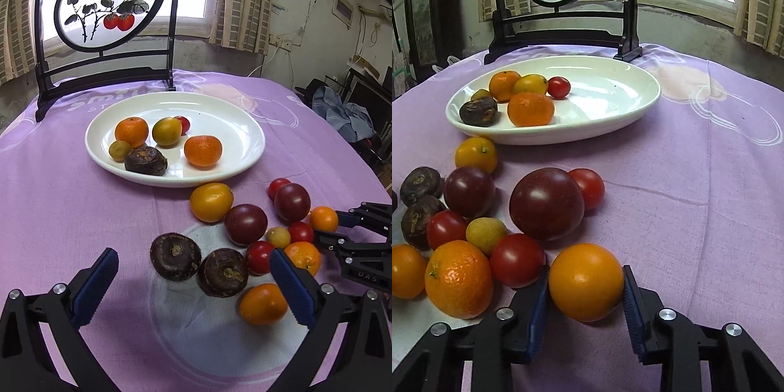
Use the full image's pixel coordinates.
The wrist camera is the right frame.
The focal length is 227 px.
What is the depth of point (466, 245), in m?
0.110
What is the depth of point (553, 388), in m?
0.090
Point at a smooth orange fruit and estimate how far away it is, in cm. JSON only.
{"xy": [586, 282], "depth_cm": 9.4}
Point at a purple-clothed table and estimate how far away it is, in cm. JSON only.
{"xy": [715, 203], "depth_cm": 15.9}
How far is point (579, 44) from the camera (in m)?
0.398
